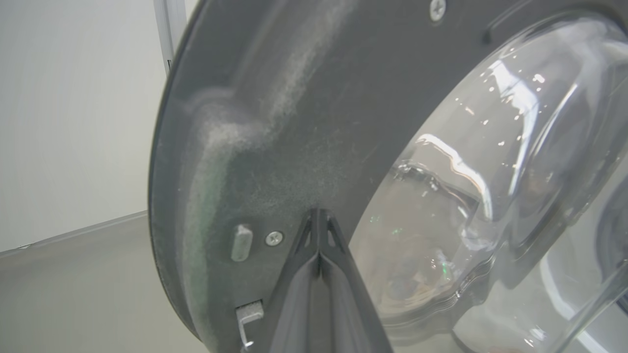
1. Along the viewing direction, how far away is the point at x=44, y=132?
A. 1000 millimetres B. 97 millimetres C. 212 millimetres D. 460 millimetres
D. 460 millimetres
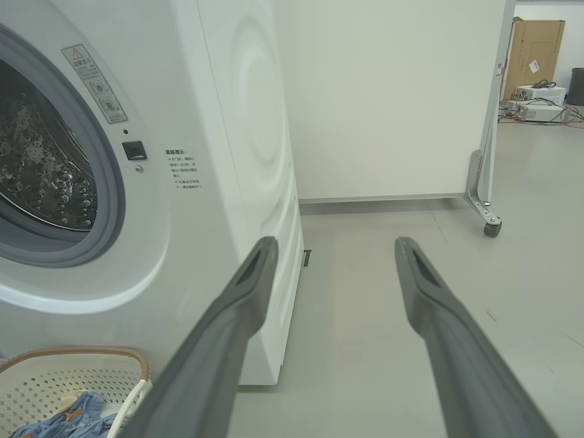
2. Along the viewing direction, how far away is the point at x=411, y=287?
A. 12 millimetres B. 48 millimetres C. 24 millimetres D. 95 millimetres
D. 95 millimetres
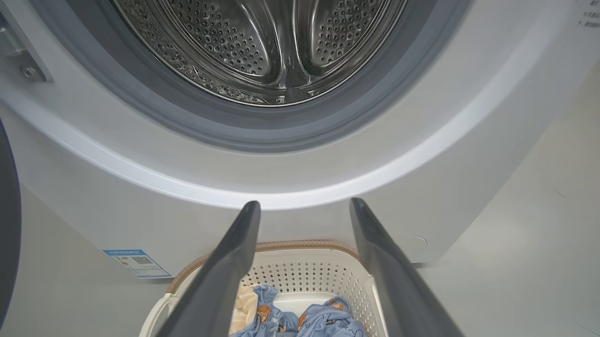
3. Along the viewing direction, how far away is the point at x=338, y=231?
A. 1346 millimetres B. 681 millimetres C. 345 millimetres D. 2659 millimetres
C. 345 millimetres
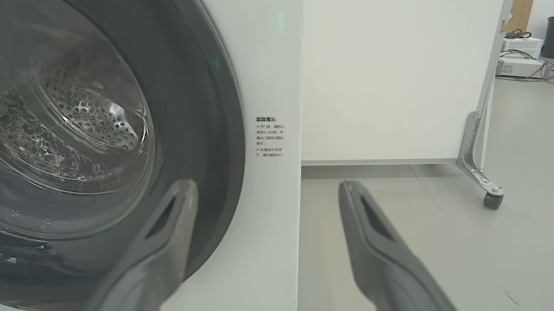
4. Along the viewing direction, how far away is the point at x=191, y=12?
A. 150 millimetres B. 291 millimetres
B. 291 millimetres
